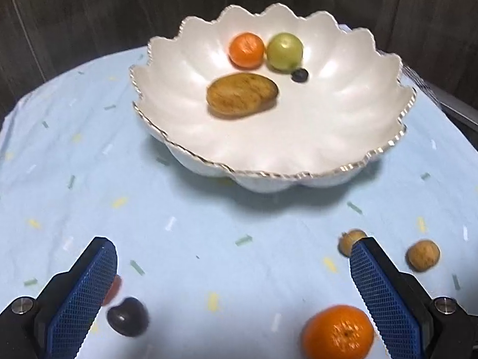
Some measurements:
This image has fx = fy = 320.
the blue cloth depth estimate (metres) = 0.271
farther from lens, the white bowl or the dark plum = white bowl
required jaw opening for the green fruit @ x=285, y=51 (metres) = 0.046
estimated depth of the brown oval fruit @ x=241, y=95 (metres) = 0.317
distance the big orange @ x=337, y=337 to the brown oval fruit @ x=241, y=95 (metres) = 0.237
